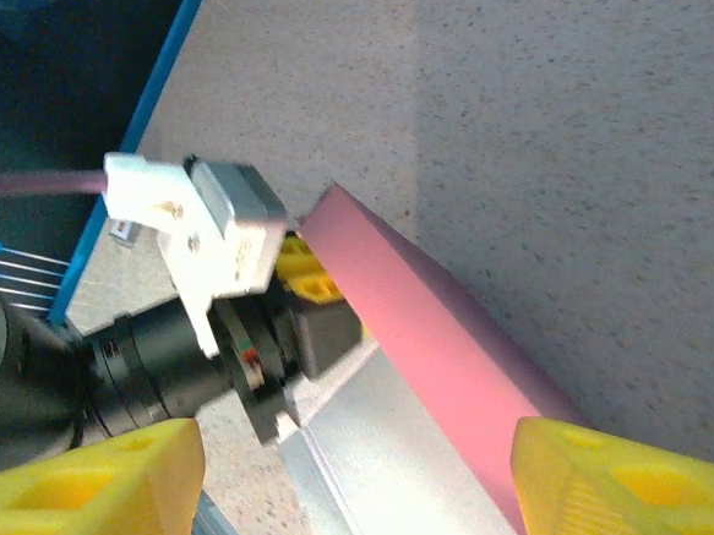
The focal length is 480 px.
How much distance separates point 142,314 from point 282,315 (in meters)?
0.069

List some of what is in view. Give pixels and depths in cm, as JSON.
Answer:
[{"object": "pink wall", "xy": [434, 333], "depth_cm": 16.7}]

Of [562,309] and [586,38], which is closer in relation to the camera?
[562,309]

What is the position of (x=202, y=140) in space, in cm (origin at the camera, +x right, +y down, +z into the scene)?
(-17.3, -14.3, 53.3)

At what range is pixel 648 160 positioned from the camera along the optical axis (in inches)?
10.19

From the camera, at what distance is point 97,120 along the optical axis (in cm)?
65.5

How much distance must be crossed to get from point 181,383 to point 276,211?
0.312 feet

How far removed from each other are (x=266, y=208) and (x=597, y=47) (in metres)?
0.240

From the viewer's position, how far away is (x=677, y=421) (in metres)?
0.224

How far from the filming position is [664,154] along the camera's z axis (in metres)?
0.255

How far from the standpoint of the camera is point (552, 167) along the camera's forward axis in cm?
28.9

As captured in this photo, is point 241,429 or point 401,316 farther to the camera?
point 241,429

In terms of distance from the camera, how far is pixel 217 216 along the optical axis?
0.566 feet

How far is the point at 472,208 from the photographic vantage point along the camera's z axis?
0.314m

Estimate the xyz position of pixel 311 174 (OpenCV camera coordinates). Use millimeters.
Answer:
(-39, -80, 413)

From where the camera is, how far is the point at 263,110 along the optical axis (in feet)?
1.569

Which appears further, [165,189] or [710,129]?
[710,129]

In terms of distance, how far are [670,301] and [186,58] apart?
1.963 feet
